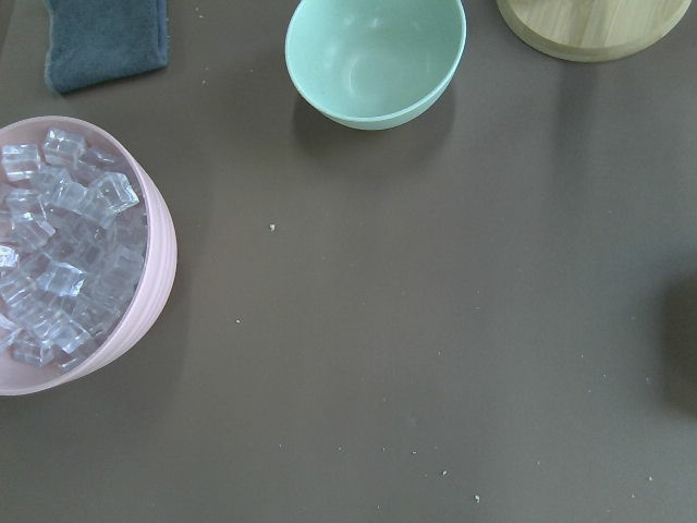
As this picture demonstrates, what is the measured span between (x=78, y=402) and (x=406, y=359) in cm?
28.0

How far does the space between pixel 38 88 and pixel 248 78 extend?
0.736ft

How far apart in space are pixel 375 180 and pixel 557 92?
158mm

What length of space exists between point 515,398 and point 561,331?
0.058 m

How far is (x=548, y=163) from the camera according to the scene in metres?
0.386

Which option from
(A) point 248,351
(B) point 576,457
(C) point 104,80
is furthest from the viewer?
(C) point 104,80

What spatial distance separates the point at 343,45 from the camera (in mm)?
418

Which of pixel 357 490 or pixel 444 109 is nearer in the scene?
pixel 357 490

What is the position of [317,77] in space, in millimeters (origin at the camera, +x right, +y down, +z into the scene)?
(-26, -147, 406)

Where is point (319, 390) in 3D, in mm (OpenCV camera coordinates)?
(-23, 101, 387)

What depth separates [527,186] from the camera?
0.385 m

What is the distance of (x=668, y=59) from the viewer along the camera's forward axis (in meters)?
0.383

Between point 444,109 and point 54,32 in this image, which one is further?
point 54,32

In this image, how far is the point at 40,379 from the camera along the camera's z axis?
0.364 metres

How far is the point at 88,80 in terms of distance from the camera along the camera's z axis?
478 millimetres

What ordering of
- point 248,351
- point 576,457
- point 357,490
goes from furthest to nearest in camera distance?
1. point 248,351
2. point 357,490
3. point 576,457

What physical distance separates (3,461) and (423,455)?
0.357m

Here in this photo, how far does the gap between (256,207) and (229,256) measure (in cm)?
4.7

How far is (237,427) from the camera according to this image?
0.394m

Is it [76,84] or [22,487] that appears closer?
[22,487]

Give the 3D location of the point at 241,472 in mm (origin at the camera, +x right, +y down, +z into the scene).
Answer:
(-83, 163, 387)

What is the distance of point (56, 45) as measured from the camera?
1.615 ft

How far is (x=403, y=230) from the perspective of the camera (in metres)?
0.398
